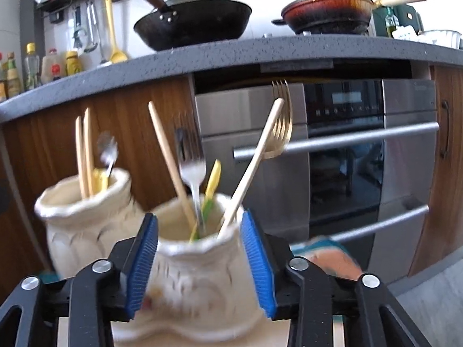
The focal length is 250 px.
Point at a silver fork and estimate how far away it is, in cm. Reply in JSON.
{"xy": [186, 120], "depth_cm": 44.0}
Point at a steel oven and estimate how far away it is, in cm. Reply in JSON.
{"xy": [353, 175], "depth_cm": 45.4}
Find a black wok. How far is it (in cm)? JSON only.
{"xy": [191, 18], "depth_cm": 55.7}
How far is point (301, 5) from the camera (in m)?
0.58
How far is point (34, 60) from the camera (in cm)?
72.1
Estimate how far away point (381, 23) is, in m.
0.70
